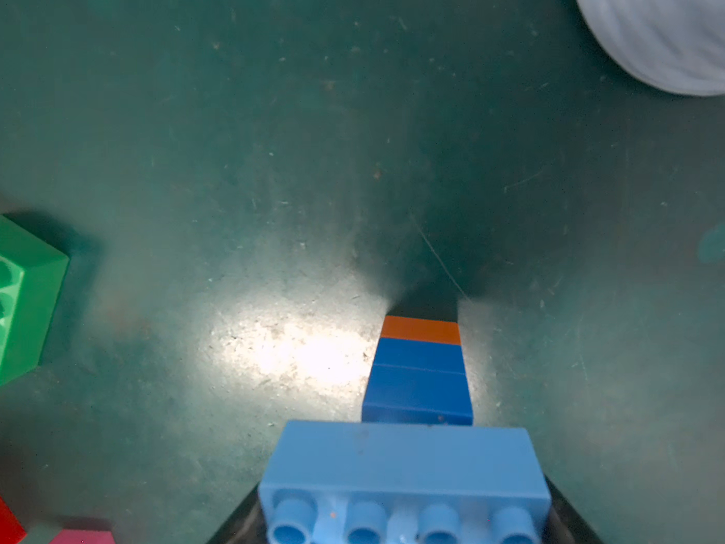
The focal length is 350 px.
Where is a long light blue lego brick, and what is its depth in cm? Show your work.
Position in the image: (338, 467)
Endpoints: (262, 508), (545, 519)
Size in the image = √((545 − 262)² + (519 − 508)²) = 283 px
Real size ≈ 6.3 cm
Distance = focal length × real size ÷ size in the image = 350 × 6.3 ÷ 283 = 7.8 cm
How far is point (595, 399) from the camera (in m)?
0.158
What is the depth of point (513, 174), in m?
0.133
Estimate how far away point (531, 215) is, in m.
0.136
